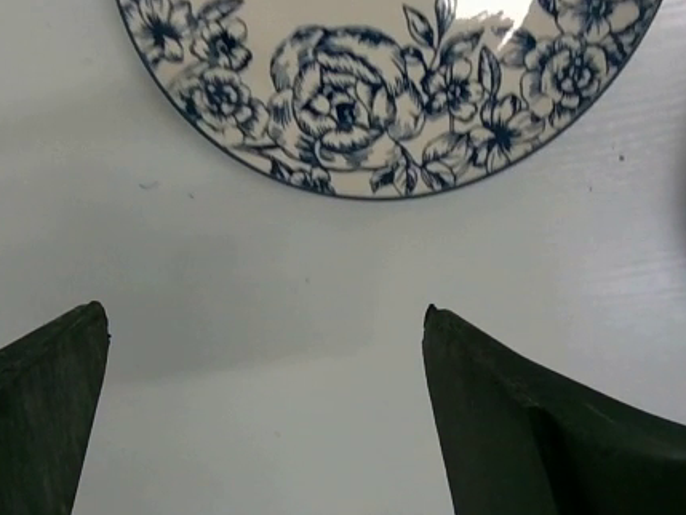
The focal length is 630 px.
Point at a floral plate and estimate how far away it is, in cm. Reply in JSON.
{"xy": [376, 27], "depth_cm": 25.8}
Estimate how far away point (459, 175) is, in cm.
25.4
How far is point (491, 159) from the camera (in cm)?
25.2
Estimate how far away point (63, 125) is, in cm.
29.3
